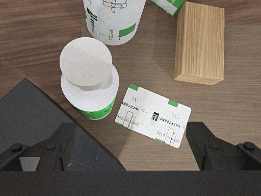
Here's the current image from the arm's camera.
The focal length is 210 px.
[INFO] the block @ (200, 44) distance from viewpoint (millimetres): 256
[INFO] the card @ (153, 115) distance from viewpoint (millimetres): 260
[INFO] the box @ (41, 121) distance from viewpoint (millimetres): 157
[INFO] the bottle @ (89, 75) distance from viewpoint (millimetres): 119
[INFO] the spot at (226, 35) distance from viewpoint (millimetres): 297
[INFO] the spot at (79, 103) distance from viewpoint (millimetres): 152
